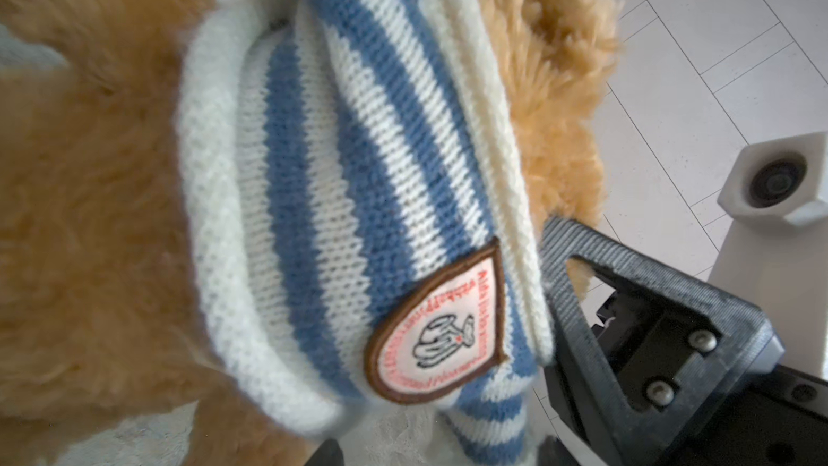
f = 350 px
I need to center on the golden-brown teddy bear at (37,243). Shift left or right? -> Left
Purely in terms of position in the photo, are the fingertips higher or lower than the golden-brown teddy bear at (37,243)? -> Lower
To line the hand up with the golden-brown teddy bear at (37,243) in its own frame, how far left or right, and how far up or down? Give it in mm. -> 92 millimeters to the left / 53 millimeters up
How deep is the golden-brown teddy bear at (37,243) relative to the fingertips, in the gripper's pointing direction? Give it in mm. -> Around 14 millimeters
